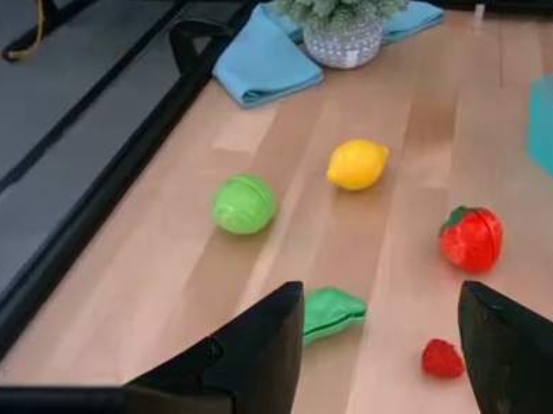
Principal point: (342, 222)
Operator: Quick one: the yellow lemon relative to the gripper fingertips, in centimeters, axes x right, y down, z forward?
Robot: (0.3, -7.4, 27.1)
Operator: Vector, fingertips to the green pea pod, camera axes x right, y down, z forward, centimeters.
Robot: (-1.6, 3.8, 19.1)
